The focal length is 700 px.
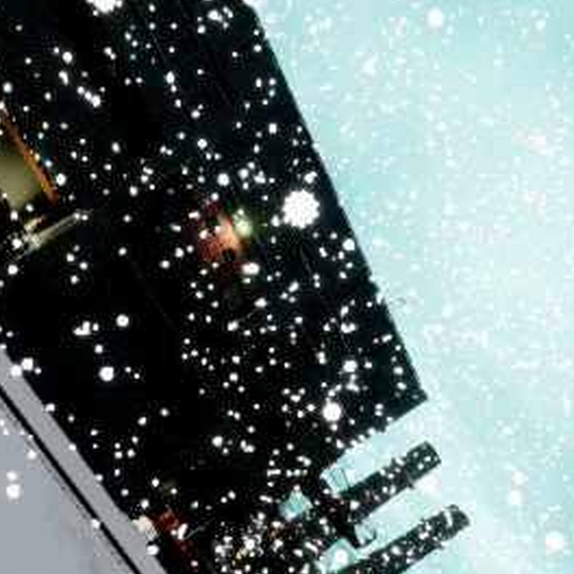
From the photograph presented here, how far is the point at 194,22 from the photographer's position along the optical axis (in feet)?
98.7

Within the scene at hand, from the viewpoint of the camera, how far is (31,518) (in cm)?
1256

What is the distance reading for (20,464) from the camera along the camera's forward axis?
14613mm

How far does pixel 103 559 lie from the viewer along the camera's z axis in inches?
644

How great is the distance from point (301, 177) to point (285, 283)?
4.62 m

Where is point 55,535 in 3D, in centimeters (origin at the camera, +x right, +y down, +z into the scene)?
(-487, 520, 1343)

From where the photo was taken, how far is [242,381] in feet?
107

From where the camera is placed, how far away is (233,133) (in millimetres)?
31238

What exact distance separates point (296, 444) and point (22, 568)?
21.1 m

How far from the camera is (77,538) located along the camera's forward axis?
15.2 metres

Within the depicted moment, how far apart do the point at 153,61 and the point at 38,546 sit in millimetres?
20536

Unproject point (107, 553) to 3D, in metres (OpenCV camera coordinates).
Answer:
(-4.86, 7.19, 17.40)

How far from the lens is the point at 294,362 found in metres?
33.6

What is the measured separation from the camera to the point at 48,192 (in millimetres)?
26724

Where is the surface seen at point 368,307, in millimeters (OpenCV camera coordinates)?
(3709, 1272, 34615)

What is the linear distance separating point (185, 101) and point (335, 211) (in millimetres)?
8184
